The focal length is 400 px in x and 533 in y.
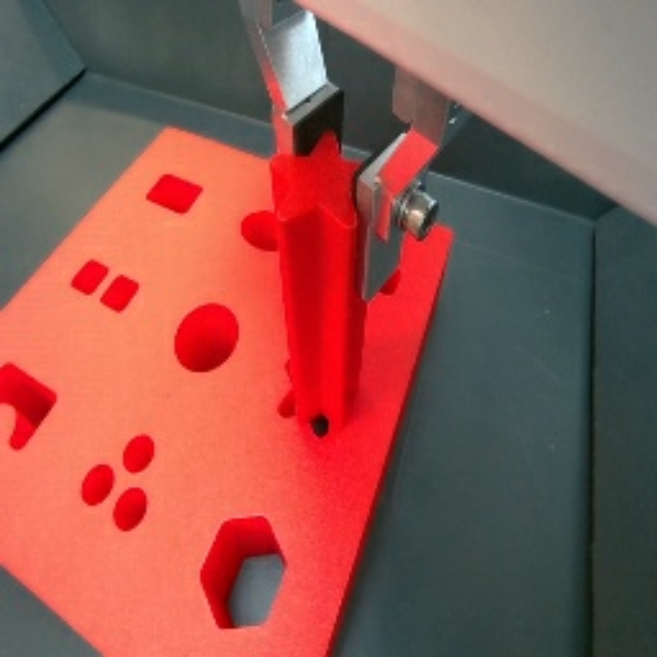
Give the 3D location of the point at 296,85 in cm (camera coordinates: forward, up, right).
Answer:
(12.3, 5.6, -0.8)

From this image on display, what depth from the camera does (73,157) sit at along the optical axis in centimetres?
38.4

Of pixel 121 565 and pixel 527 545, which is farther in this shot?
pixel 527 545

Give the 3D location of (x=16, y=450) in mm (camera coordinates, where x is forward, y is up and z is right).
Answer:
(198, -46, -152)

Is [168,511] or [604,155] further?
[168,511]

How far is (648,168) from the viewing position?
6.1 cm

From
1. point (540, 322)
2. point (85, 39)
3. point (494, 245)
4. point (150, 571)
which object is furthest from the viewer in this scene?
point (85, 39)

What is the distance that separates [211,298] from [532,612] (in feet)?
0.69

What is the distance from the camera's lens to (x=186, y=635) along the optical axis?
6.18 inches

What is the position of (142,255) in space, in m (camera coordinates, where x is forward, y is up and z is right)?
(0.252, 0.035, -0.113)

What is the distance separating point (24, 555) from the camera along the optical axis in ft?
0.56

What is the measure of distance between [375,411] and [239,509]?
7.3 cm

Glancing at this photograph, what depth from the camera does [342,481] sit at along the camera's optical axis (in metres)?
0.18

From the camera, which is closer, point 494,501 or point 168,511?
point 168,511

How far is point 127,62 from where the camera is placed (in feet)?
1.41

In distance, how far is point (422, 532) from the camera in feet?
0.72

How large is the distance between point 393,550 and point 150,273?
18.7 cm

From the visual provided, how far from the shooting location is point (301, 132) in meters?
0.13

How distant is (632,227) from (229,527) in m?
0.31

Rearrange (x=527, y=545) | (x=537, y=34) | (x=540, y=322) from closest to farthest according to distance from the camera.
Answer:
(x=537, y=34), (x=527, y=545), (x=540, y=322)

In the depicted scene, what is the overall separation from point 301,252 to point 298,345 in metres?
0.04

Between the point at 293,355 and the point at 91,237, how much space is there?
7.10 inches

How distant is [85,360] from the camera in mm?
217
